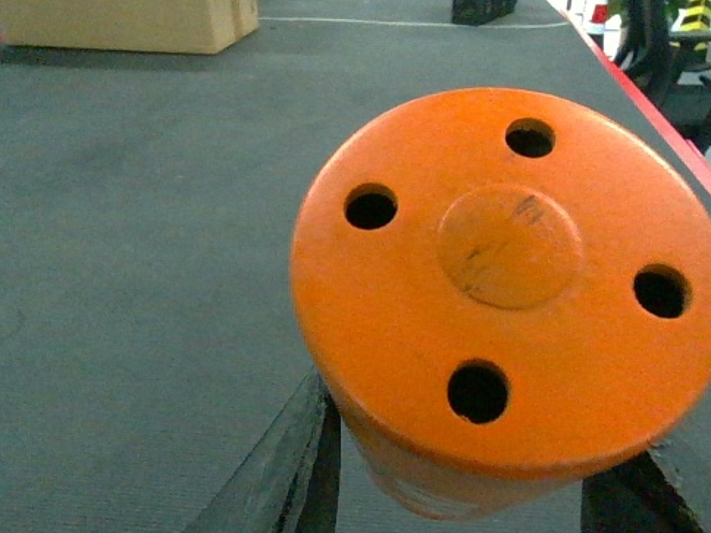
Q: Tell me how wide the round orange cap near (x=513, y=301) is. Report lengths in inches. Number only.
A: 1.9
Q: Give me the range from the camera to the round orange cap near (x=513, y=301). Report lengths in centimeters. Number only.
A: 6.2
